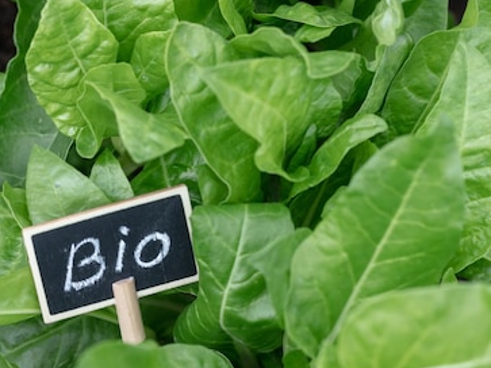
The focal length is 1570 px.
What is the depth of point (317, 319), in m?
0.67
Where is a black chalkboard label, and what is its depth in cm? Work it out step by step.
Position in the image: (111, 252)
Opposite edges: (34, 278), (188, 226)
Size in the image = √((188 − 34)² + (278 − 226)²) = 163 px
Physical size ≈ 7.4 cm
Depth = focal length × physical size / size in the image = 1570 × 7.4 / 163 = 71.3 cm
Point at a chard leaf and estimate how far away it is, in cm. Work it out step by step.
Position in the image: (378, 236)
Opposite edges: (291, 338), (456, 146)
Size in the image = √((456 − 291)² + (338 − 146)²) = 253 px
Physical size ≈ 10.6 cm
Depth = focal length × physical size / size in the image = 1570 × 10.6 / 253 = 65.8 cm
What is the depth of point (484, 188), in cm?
72.2
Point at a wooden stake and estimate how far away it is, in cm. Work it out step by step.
Position in the image: (129, 311)
Opposite edges: (122, 280), (134, 344)
Size in the image = √((134 − 122)² + (344 − 280)²) = 65 px
Physical size ≈ 2.9 cm
Depth = focal length × physical size / size in the image = 1570 × 2.9 / 65 = 70.0 cm
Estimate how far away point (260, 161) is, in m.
0.70
